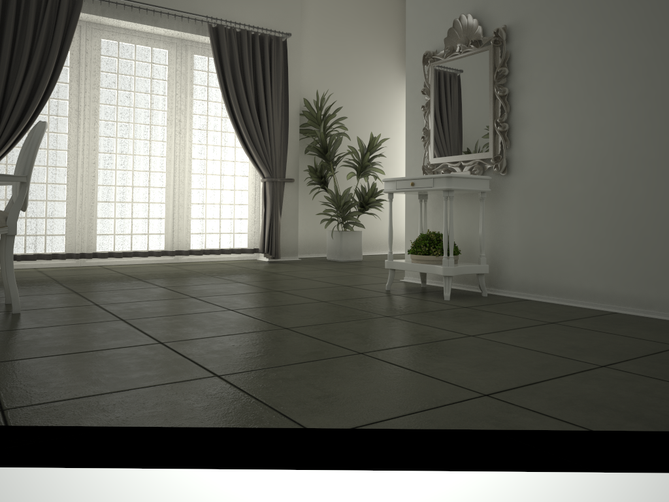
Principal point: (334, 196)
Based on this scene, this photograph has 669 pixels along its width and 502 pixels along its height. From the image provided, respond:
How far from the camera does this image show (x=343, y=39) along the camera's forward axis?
25.6 feet

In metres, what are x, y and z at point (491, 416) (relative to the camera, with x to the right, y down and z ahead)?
(0.42, 0.58, 1.53)

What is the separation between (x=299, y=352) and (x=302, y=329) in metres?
0.46

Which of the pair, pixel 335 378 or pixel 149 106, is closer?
pixel 335 378

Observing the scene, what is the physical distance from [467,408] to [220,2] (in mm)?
5858

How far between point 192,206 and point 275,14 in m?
2.51

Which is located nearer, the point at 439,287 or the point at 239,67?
the point at 439,287

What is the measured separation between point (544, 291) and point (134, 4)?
484cm

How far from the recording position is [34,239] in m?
5.29

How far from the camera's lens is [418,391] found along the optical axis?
1.74m

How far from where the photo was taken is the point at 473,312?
319 cm

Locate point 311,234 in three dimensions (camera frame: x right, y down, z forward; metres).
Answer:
(-0.30, 0.49, 7.44)

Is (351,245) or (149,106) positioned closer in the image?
(149,106)

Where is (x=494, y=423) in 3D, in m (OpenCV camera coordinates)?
(0.41, 0.58, 1.47)

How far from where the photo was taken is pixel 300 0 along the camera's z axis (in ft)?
23.2

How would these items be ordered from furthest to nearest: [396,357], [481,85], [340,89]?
[340,89]
[481,85]
[396,357]

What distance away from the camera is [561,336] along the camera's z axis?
256 cm

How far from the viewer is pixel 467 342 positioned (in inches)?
95.4

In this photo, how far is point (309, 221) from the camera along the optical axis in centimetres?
743

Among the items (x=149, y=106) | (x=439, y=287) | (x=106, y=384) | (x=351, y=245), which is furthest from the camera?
(x=351, y=245)

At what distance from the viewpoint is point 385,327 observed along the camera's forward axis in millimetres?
2752

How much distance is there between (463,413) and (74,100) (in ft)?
16.9

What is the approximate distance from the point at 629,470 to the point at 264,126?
544 cm
